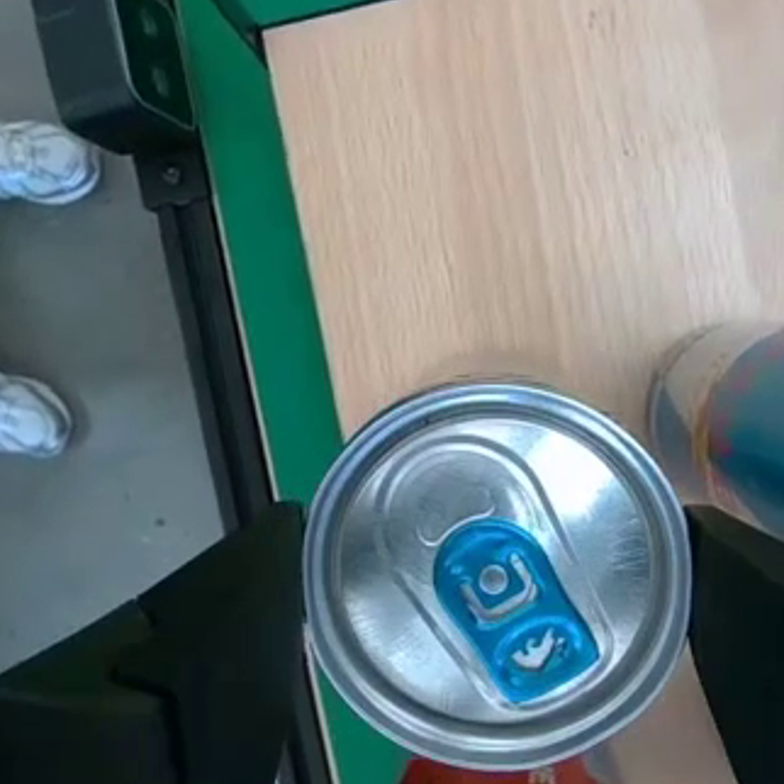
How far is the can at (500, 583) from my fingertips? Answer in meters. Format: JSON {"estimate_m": 0.021}
